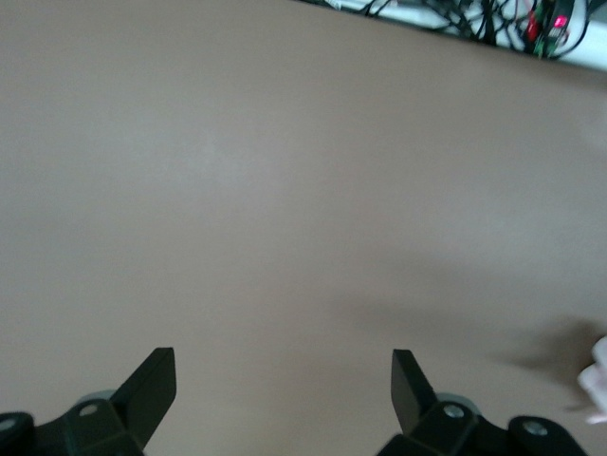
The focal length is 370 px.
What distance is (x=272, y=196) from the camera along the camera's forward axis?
61.0cm

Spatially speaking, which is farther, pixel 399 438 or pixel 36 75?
pixel 36 75

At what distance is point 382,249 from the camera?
61.1cm

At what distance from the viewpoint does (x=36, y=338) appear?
2.092ft

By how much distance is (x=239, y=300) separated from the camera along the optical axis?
62.4 cm

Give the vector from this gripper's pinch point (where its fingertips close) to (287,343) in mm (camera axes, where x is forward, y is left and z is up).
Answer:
(462, 21, -127)

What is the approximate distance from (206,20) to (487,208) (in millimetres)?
552

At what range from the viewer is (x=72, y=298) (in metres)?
0.63

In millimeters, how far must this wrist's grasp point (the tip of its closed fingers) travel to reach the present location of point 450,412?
81

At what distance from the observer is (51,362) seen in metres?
0.64

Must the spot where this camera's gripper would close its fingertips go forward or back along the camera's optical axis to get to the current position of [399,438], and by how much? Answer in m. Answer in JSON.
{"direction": "back", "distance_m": 0.077}

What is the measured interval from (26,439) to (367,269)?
0.55 meters

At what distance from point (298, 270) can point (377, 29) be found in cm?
41.0

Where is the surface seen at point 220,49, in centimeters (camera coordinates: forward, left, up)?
(59.6, 14.0, 29.7)

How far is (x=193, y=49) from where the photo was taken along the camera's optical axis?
597 millimetres

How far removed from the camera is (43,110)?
0.61m

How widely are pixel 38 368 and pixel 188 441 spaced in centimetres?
29.3

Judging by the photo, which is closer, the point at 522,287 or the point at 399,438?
the point at 399,438

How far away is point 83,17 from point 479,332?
33.00 inches

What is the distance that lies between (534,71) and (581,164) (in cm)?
16.9

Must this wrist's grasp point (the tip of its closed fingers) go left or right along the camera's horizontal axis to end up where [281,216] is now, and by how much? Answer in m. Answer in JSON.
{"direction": "left", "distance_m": 0.032}

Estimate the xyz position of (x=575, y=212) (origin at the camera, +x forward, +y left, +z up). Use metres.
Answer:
(0.597, -0.441, 0.032)

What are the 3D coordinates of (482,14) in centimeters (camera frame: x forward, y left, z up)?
(58.1, -28.0, 34.6)

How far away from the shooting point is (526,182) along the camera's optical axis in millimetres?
597
